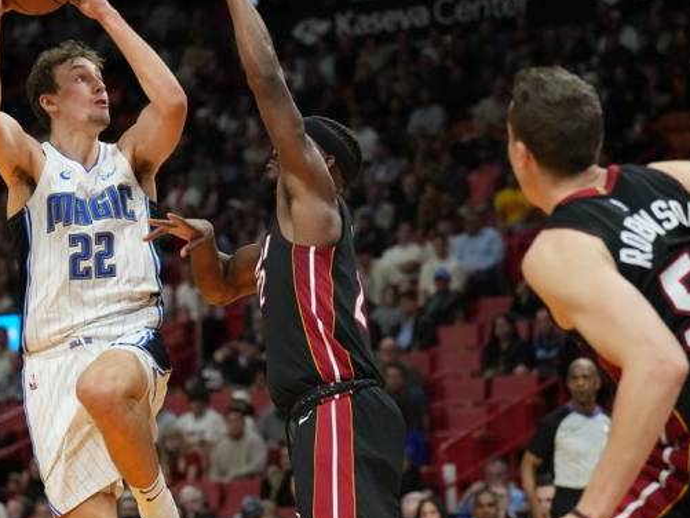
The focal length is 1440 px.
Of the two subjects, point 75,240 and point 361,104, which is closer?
point 75,240

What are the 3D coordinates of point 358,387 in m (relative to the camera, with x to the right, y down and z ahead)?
(0.05, 0.45, 5.01)

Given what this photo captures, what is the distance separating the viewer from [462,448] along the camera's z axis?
13.5 m

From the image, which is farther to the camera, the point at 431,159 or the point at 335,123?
the point at 431,159

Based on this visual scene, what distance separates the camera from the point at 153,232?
19.3ft

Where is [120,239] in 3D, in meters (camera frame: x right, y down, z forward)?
(-0.92, -0.08, 5.91)

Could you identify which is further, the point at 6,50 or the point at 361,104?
the point at 6,50

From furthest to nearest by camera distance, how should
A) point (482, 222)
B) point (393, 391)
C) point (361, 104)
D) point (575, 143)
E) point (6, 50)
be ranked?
point (6, 50)
point (361, 104)
point (482, 222)
point (393, 391)
point (575, 143)

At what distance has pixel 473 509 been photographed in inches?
438

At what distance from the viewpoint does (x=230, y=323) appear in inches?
676

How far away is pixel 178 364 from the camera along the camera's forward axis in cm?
1742

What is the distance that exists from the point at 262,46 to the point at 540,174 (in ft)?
5.16

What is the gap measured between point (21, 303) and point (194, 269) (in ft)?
2.49

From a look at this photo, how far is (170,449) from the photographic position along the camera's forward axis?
14.4 meters

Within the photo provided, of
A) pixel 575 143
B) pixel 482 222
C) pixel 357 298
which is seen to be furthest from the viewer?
pixel 482 222

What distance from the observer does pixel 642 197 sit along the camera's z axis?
3798 mm

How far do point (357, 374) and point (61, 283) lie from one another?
4.80 feet

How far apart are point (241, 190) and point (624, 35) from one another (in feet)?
17.2

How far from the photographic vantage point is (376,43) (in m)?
20.2

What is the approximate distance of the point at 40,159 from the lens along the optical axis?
601 centimetres

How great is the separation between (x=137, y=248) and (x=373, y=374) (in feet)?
4.41

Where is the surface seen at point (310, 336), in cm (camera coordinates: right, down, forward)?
(-12, 27, 500)

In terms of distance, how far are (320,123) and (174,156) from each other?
15.4 meters
